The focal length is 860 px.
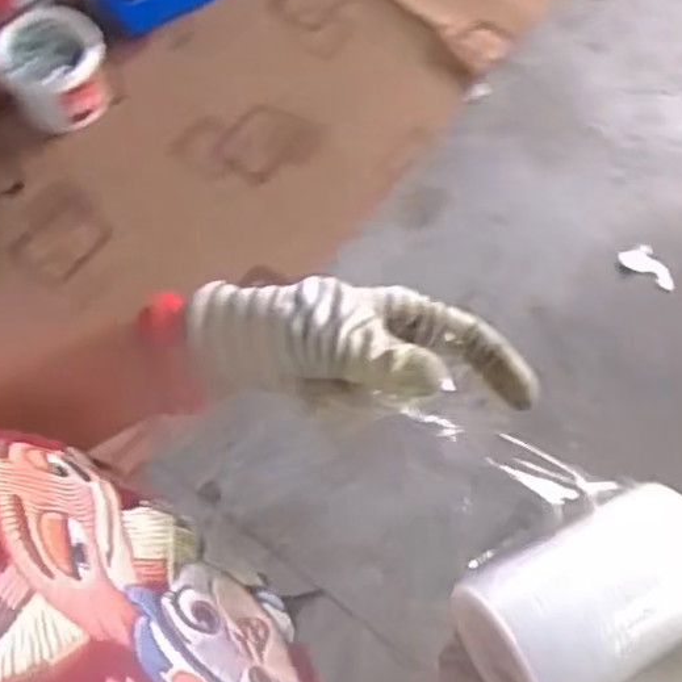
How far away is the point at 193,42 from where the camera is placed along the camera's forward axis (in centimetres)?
183.9

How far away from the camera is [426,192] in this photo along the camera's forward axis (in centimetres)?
176.6

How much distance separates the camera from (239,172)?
5.753 feet

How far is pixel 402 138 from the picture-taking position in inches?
71.34

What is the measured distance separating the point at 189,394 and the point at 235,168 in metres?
1.376

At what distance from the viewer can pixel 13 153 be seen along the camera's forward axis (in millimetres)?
1696

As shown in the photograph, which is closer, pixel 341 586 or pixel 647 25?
pixel 341 586

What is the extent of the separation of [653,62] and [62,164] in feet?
4.171

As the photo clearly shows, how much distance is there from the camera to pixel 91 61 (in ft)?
5.396

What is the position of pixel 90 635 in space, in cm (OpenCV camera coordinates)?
(-8.7, 10.2, 29.9)

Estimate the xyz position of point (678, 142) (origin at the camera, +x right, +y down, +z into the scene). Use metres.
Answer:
(0.717, -0.421, 1.824)

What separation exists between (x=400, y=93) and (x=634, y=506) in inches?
62.71

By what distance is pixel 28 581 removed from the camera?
292 millimetres

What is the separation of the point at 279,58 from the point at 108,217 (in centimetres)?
50.2

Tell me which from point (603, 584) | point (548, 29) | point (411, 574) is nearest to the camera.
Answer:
point (603, 584)

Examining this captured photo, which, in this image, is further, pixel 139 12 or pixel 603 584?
pixel 139 12

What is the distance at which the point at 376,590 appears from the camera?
4.698 feet

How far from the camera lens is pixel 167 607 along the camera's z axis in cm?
35.2

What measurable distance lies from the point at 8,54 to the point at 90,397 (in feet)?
4.675

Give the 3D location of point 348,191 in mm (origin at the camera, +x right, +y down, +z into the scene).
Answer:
(16, -303, 1760)

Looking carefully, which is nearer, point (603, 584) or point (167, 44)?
point (603, 584)

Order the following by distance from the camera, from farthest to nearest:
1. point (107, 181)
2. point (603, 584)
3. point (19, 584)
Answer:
point (107, 181)
point (603, 584)
point (19, 584)

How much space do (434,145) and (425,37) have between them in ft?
0.838
